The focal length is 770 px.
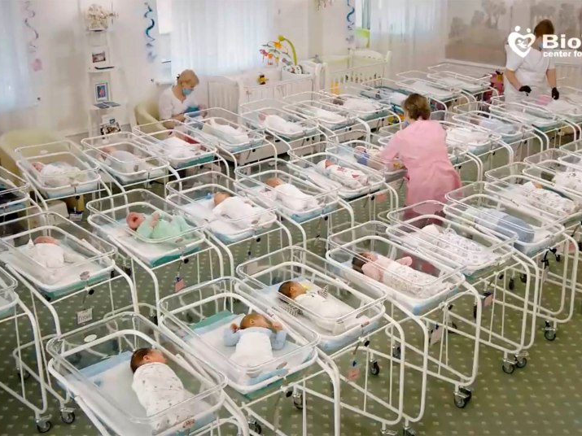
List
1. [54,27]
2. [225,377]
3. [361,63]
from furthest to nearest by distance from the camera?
[361,63] > [54,27] > [225,377]

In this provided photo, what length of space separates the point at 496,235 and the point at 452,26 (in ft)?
20.0

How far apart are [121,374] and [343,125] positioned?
3.52 metres

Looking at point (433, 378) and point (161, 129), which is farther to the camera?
point (161, 129)

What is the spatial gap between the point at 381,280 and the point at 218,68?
423 cm

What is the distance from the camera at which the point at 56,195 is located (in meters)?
4.86

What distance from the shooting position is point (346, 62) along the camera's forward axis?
8.36m

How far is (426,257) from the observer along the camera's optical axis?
376cm

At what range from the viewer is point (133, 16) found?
6.78 meters

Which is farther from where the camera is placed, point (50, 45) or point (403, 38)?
point (403, 38)

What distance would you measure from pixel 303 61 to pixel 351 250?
182 inches

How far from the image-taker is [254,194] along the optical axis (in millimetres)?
4641

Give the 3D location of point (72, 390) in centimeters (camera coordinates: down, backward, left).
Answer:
(63, -283, 80)

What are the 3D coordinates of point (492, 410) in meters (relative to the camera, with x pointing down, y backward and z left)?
(0.96, -3.77, -1.00)

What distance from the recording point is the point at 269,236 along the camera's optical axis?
5.57m

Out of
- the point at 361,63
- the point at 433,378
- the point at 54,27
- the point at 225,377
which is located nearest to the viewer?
the point at 225,377

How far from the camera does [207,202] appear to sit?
464 centimetres

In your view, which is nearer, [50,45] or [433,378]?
[433,378]

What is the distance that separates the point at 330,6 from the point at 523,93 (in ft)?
8.44

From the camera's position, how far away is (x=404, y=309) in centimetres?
341

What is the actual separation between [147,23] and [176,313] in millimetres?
4191

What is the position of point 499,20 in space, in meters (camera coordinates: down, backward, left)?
(-2.37, -9.10, -2.50)

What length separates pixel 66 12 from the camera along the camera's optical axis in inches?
250
